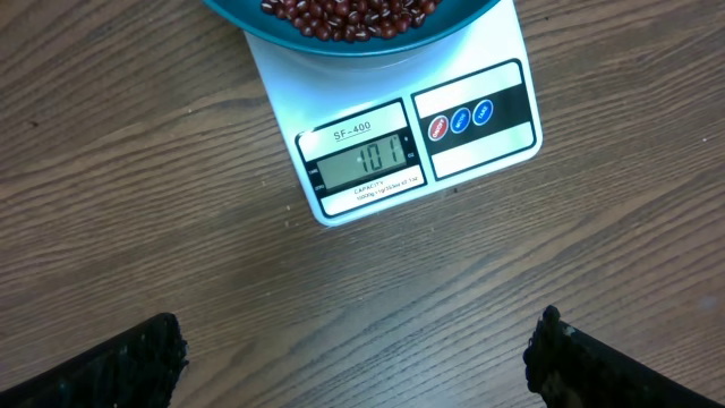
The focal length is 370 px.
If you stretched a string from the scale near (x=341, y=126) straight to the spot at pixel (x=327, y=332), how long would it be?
About 14.5 cm, straight-line.
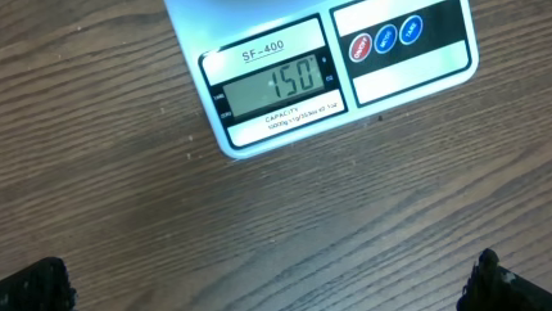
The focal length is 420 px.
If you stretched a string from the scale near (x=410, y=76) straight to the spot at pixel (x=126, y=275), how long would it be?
About 20.8 cm, straight-line.
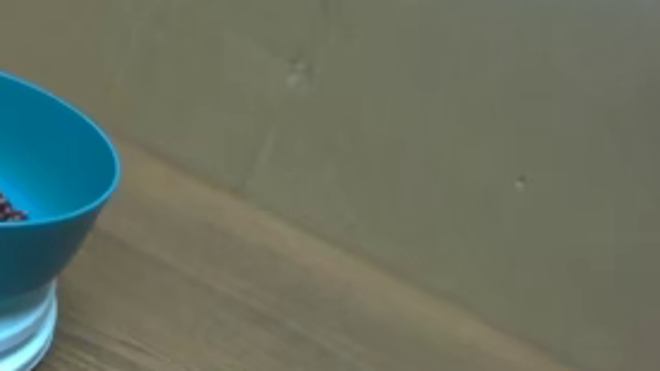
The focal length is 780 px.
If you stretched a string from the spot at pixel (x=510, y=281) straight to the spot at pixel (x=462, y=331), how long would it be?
About 5.7 cm, straight-line.
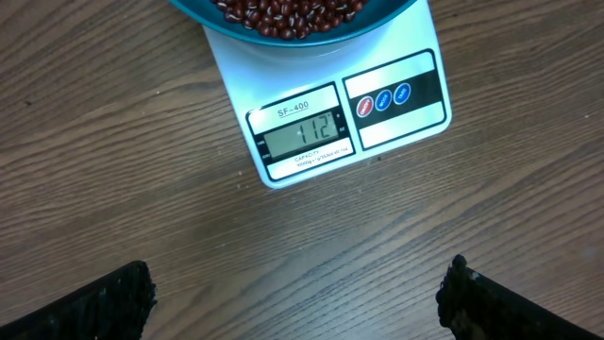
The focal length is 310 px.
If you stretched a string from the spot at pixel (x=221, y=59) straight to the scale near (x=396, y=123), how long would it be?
About 13.5 cm, straight-line.
